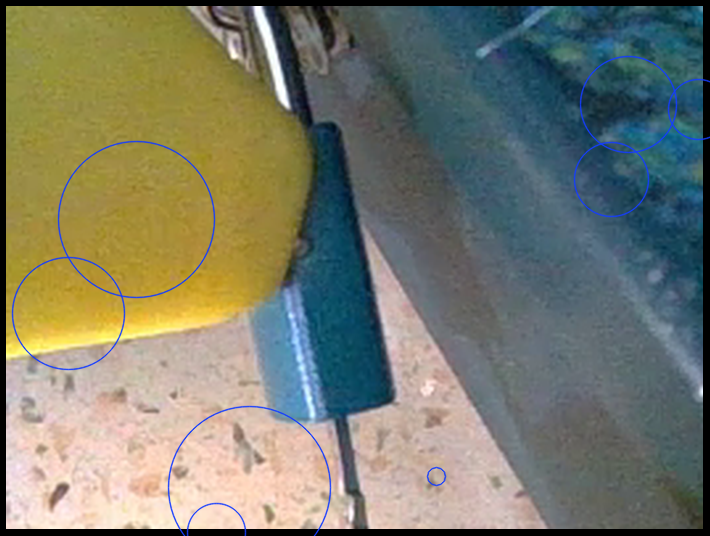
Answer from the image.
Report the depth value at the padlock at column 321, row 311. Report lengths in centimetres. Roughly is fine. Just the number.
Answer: 8
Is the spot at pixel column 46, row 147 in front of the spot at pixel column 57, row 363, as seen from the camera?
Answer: Yes
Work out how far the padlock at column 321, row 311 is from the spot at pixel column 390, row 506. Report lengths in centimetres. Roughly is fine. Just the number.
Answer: 5
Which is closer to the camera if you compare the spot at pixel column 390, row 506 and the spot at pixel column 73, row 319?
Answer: spot at pixel column 73, row 319
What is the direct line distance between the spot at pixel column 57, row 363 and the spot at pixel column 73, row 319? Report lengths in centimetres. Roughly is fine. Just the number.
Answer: 8
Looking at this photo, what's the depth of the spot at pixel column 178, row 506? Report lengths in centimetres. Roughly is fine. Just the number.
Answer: 13
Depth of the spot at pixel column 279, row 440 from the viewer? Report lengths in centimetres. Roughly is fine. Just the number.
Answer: 13
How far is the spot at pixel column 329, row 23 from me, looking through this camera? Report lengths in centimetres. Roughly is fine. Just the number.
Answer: 9
